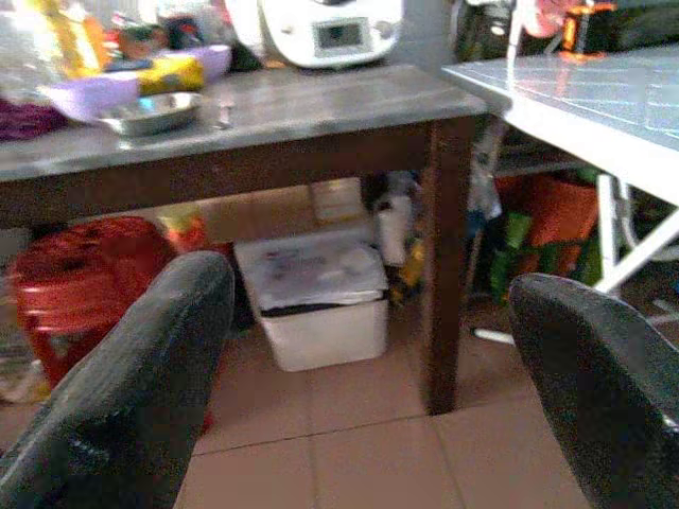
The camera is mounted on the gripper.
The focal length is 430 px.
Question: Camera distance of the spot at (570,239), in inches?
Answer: It's roughly 42.7 inches from the lens.

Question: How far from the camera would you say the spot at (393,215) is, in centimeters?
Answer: 110.4 centimeters, roughly.

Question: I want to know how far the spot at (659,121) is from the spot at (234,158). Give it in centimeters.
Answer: It comes to 49.2 centimeters.

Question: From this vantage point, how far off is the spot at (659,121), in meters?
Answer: Approximately 0.426 meters.

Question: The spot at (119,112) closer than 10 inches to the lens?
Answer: no

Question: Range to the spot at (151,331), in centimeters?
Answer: Roughly 6.7 centimeters.

